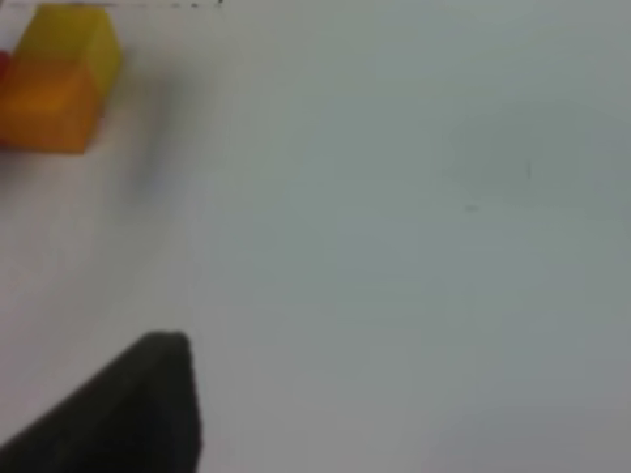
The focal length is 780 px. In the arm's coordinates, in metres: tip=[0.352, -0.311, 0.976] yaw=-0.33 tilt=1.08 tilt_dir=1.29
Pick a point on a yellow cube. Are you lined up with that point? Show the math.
Yellow cube: pixel (71, 34)
Going straight down, the gripper lands: below the image
Offset right in the image ≈ -0.219 m
Offset up in the image ≈ 0.301 m
Image right, in the arm's axes = (cos(yaw), sin(yaw)) = (cos(-0.33), sin(-0.33)) = (0.946, -0.324)
Image up, in the arm's axes = (-sin(yaw), cos(yaw)) = (0.324, 0.946)
Move = offset right · image right + offset up · image up = -0.219 · (0.946, -0.324) + 0.301 · (0.324, 0.946) = (-0.110, 0.356) m
New position = tip + move = (0.352, -0.311) + (-0.110, 0.356) = (0.242, 0.045) m
Length of the move = √((-0.110)² + 0.356²) = 0.373 m
Lined up (within 0.02 m)? 0.373 ≥ 0.02, so no
